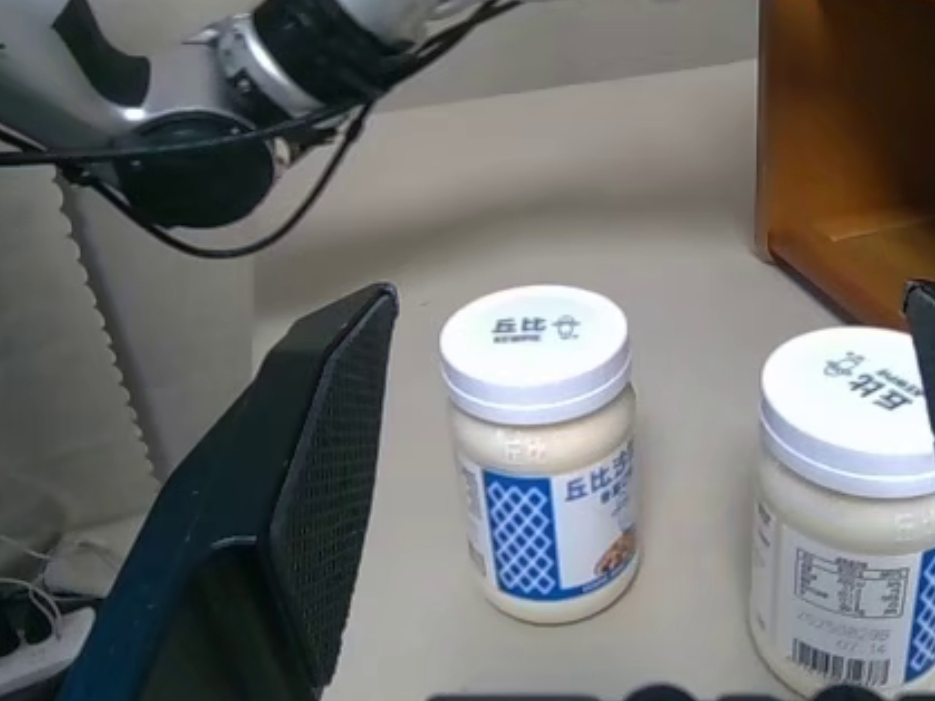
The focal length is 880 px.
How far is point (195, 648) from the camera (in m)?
0.065
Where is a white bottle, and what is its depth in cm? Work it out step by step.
Pixel: (534, 353)
Endpoints: (529, 286), (562, 622)
Size in pixels = √((562 - 529)² + (622 - 286)²) = 338 px
Physical size ≈ 9.9 cm
Distance from the camera = focal length × physical size / size in pixels = 880 × 9.9 / 338 = 25.8 cm
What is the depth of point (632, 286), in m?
0.435
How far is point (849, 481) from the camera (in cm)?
19.9
